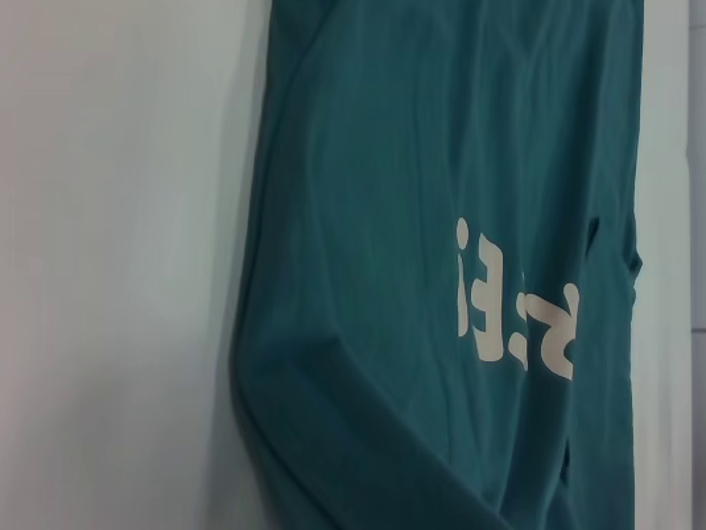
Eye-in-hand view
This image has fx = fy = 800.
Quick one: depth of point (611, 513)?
490 millimetres
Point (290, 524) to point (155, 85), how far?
119 millimetres
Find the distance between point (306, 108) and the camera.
221 millimetres
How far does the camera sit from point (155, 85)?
186 millimetres
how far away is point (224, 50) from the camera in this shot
208 millimetres
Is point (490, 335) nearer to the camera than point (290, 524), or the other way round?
point (290, 524)
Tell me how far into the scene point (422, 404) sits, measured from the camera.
276 millimetres
